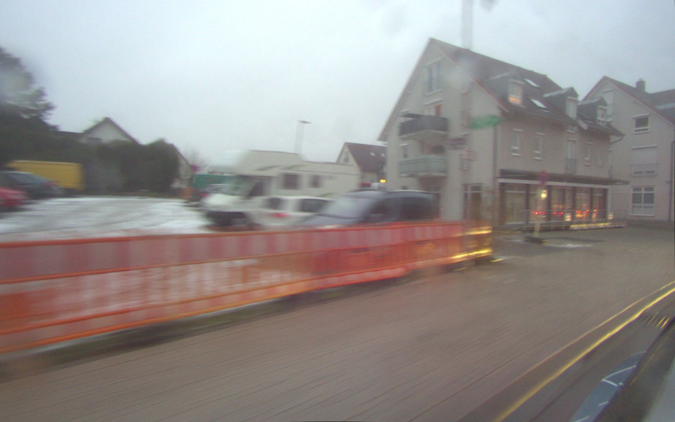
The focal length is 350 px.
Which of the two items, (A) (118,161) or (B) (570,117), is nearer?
(B) (570,117)

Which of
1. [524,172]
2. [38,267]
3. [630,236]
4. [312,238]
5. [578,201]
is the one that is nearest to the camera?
[38,267]

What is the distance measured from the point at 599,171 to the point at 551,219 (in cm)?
722

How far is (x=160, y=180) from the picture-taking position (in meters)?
28.6

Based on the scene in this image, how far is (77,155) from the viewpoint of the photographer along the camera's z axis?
85.3 feet

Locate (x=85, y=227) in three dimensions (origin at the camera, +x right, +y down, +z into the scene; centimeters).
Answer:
(-782, 63, 1104)

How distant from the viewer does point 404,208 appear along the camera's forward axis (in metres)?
7.33

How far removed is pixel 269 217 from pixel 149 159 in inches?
873

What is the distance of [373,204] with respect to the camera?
813 centimetres

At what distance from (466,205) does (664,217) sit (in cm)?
3272

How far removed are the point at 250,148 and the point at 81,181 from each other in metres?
18.8

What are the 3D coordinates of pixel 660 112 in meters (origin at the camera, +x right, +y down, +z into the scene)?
(27.56, -7.71, 29.40)

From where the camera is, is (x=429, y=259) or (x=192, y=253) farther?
(x=429, y=259)

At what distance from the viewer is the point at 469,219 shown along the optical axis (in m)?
8.74

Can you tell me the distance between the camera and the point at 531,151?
22.1 metres

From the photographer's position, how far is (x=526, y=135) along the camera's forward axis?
2187 cm

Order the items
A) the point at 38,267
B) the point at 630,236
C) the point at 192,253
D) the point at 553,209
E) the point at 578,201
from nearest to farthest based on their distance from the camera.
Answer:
the point at 38,267, the point at 192,253, the point at 630,236, the point at 553,209, the point at 578,201

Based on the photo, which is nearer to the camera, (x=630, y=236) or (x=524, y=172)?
(x=630, y=236)

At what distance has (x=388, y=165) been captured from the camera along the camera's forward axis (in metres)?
30.0

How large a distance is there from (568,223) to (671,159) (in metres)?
15.3

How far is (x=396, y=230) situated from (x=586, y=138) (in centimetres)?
2625

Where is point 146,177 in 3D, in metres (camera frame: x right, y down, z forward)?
(-15.05, -2.32, 28.19)

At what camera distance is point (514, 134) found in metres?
21.2
